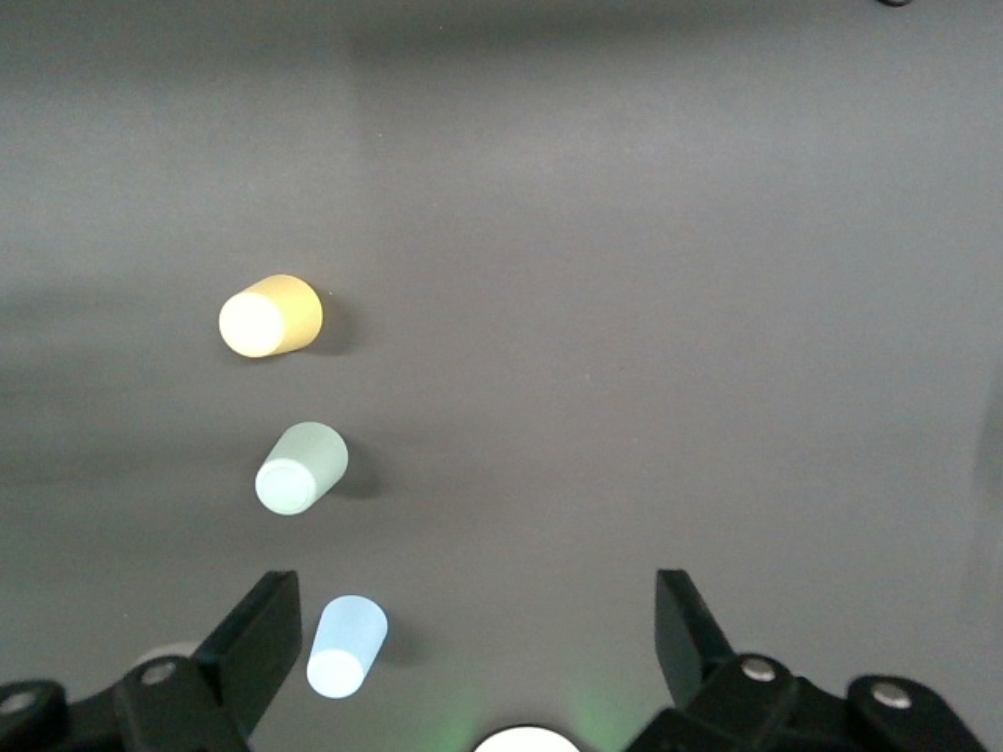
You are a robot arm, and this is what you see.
Find the distance between the blue cup and the camera.
[A] 1366 mm [B] 609 mm [C] 2045 mm [D] 912 mm
=> [B] 609 mm
Looking at this picture, how long is the blue cup?
[A] 105 mm [B] 288 mm [C] 174 mm
=> [A] 105 mm
Judging by the image, how wide do you think the blue cup is?
[A] 69 mm [B] 35 mm [C] 135 mm
=> [A] 69 mm
